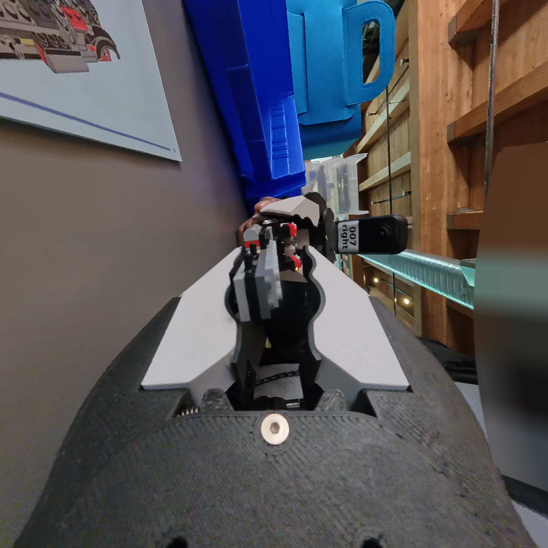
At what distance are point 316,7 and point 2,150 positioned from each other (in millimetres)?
704

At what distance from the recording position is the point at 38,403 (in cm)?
6.8

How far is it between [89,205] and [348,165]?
190.2 cm

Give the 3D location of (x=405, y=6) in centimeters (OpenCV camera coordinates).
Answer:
(225.0, -456.1, 392.8)

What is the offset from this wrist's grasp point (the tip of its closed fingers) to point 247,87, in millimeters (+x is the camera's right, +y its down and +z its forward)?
(-30, -188, 99)

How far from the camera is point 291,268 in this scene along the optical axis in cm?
17.3

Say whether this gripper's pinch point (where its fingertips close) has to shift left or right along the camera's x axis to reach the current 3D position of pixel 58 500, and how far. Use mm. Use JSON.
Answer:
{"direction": "left", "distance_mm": 41}

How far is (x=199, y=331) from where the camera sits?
0.078 metres

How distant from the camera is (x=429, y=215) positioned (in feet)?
11.619

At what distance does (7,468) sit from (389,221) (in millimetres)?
300

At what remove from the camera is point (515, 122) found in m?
2.582

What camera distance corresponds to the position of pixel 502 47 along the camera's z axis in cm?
264.3

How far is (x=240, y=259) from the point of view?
0.122 m

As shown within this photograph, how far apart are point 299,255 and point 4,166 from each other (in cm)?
22.5

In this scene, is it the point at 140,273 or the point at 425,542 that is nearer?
the point at 425,542

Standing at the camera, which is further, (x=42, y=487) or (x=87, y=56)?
(x=87, y=56)

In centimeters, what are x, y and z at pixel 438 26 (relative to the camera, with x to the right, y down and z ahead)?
(218.5, -329.3, 305.8)

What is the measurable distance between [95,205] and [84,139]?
0.027 meters

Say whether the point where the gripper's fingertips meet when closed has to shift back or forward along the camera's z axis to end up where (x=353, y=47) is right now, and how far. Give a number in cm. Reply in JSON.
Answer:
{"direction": "forward", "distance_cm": 35.2}

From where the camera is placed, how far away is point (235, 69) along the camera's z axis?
0.236 m

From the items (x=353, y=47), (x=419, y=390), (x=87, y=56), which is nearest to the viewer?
(x=419, y=390)

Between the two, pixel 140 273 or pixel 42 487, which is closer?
pixel 42 487

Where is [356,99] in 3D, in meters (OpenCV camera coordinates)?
(0.189, -0.398, 0.524)

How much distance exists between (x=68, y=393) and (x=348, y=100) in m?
0.672

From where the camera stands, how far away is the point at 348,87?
1.714 feet

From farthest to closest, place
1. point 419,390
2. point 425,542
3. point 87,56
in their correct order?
point 87,56
point 419,390
point 425,542

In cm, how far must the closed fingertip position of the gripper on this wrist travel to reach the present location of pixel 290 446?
11.7
